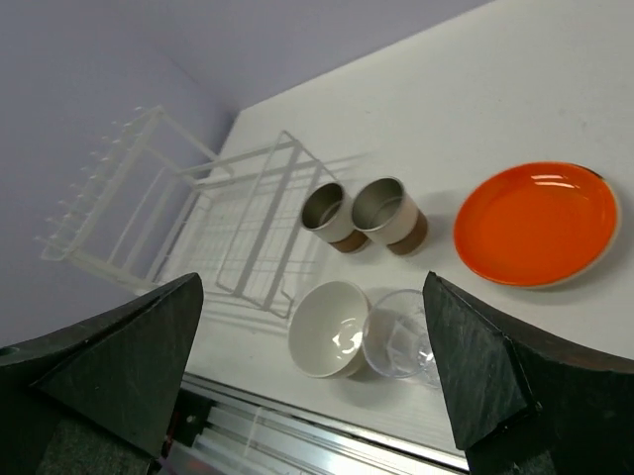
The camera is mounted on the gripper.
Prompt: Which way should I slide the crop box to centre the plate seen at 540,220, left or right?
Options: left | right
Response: right

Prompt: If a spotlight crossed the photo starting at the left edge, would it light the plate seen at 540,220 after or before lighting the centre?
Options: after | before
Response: after

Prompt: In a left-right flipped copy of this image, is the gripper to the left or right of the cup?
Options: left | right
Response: right

